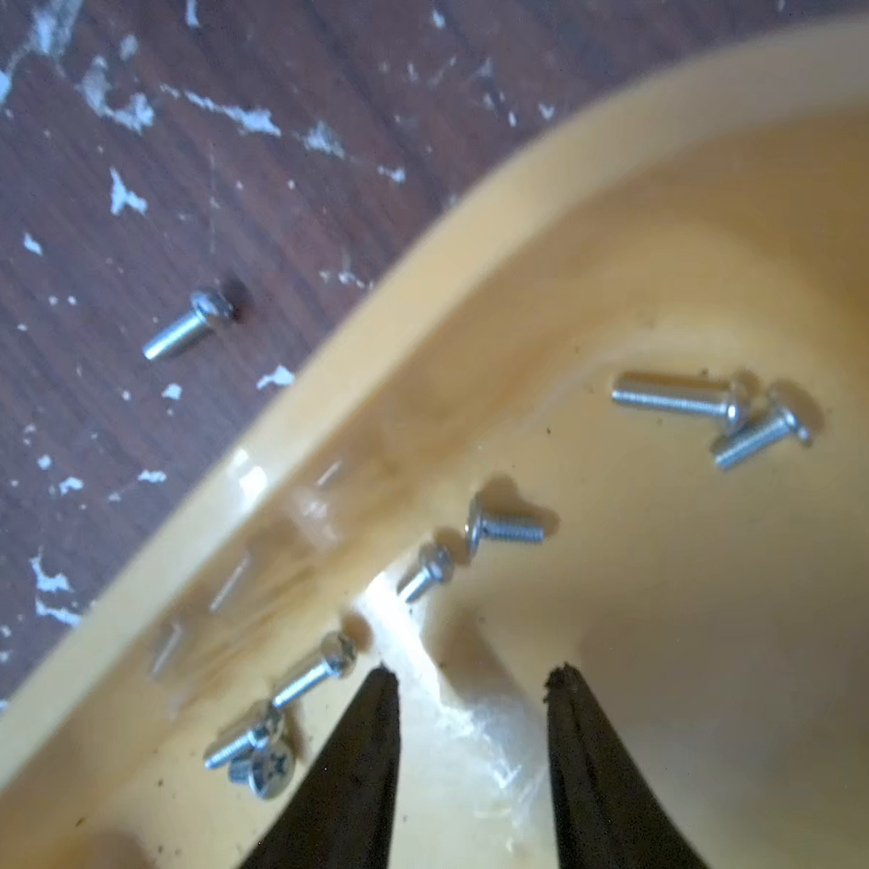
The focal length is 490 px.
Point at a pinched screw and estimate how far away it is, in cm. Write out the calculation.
Pixel: (433, 568)
Edges: (412, 602), (445, 548)
Span in the image = √((445 − 412)² + (602 − 548)²) = 63 px
Physical span ≈ 1.4 cm
Distance = focal length × physical span / span in the image = 490 × 1.4 / 63 = 10.9 cm
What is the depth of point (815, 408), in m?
0.09
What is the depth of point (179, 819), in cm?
12.6
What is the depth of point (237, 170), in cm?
11.0
